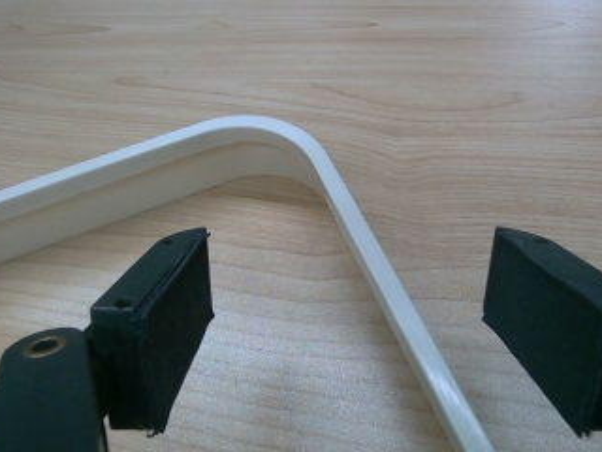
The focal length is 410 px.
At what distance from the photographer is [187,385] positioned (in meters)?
0.131

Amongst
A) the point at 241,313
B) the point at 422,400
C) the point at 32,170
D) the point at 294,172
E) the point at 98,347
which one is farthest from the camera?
the point at 32,170

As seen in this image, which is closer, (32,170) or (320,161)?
(320,161)

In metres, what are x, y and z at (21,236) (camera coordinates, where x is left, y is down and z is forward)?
(0.111, 0.004, 0.164)

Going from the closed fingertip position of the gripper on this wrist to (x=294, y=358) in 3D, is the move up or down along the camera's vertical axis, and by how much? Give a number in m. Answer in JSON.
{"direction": "down", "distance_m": 0.034}

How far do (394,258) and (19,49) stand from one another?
0.285 m

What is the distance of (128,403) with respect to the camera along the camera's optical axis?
0.068 metres

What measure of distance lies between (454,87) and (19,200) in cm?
18.8

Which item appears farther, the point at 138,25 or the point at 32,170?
the point at 138,25

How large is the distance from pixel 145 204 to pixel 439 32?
176 mm

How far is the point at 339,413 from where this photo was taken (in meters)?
0.120

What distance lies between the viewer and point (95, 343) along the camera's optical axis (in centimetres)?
6.6

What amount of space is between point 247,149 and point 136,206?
54mm

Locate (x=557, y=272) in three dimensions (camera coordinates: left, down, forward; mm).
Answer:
(-48, 9, 74)

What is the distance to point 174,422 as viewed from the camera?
0.126m

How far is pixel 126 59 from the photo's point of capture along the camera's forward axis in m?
0.249

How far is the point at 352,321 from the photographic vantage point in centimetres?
13.5

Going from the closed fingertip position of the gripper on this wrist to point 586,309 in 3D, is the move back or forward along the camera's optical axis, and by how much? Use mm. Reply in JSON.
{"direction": "back", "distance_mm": 46}

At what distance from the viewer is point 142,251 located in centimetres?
16.4

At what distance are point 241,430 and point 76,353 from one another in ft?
0.245

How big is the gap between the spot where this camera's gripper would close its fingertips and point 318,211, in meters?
0.053

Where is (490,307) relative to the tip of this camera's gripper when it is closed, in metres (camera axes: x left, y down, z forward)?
(-0.033, 0.011, -0.016)

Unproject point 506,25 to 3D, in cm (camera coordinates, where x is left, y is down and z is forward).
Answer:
(-11.1, -10.8, 21.5)

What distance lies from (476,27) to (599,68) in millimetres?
64

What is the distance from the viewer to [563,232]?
5.56 inches

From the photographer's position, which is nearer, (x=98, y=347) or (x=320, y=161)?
(x=98, y=347)

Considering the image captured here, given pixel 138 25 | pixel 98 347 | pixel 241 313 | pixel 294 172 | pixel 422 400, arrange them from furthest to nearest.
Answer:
pixel 138 25 → pixel 294 172 → pixel 241 313 → pixel 422 400 → pixel 98 347
